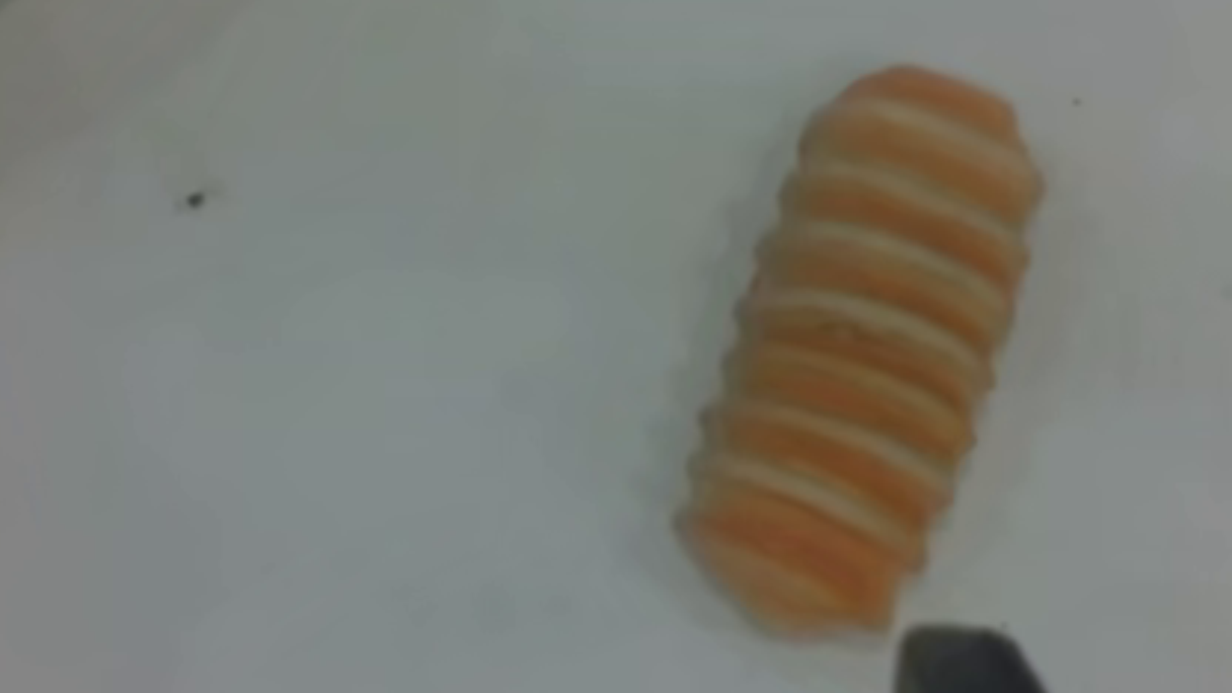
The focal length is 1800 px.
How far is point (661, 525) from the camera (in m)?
0.450
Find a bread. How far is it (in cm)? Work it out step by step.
Location: (869, 347)
Edge pixels: (771, 625), (954, 77)
Size in pixels = sqrt((954 - 771)^2 + (625 - 77)^2) = 578 px
Real size: about 14.7 cm
Distance = focal length * real size / size in pixels = 1800 * 14.7 / 578 = 45.8 cm
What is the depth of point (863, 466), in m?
0.409
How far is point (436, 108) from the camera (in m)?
0.504
